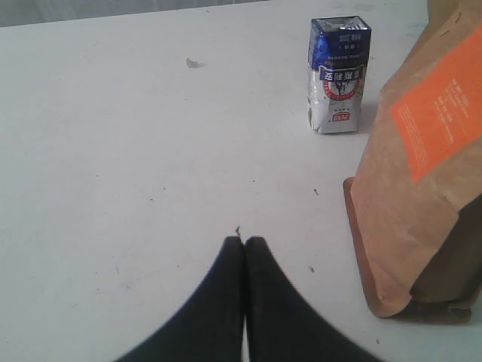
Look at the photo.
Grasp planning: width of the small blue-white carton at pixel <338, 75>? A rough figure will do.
~5 cm.
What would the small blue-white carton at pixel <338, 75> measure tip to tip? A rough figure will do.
~10 cm.
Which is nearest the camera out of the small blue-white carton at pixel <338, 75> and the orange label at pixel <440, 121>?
The orange label.
